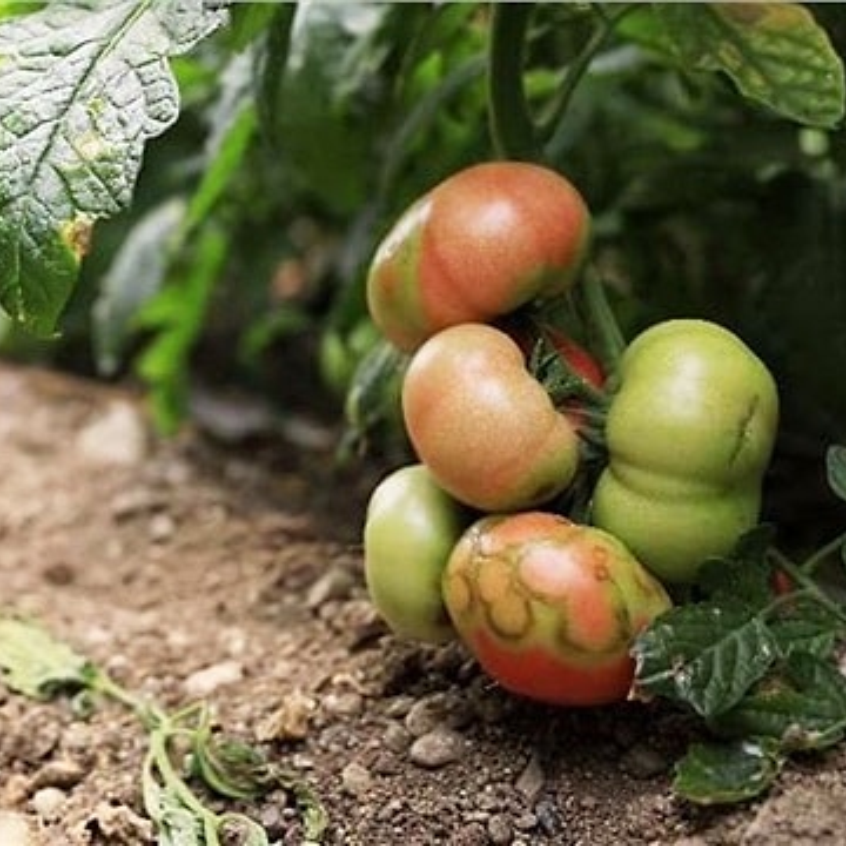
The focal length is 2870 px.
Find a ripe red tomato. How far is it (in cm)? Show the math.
Location: (551, 607)
Opposite edges: (454, 551), (635, 666)
Span in the image = √((635 - 454)² + (666 - 551)²) = 214 px
Physical span ≈ 7.1 cm
Distance = focal length × physical span / span in the image = 2870 × 7.1 / 214 = 95.2 cm
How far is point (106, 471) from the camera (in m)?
1.40
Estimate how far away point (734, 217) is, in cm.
122.9
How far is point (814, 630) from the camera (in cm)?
95.7
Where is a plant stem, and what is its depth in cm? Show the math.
Location: (600, 320)
Opposite edges: (586, 271), (614, 372)
Span in the image = √((614 - 586)² + (372 - 271)²) = 105 px
Physical span ≈ 3.7 cm
Distance = focal length × physical span / span in the image = 2870 × 3.7 / 105 = 101.1 cm
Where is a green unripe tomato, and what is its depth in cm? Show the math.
Location: (685, 447)
Opposite edges: (666, 581), (706, 323)
Span in the image = √((706 - 666)² + (581 - 323)²) = 261 px
Physical span ≈ 8.8 cm
Distance = focal length × physical span / span in the image = 2870 × 8.8 / 261 = 96.8 cm
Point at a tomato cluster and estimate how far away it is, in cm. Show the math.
Location: (546, 445)
Opposite edges: (480, 168), (607, 699)
Span in the image = √((607 - 480)² + (699 - 168)²) = 546 px
Physical span ≈ 18.4 cm
Distance = focal length × physical span / span in the image = 2870 × 18.4 / 546 = 96.7 cm
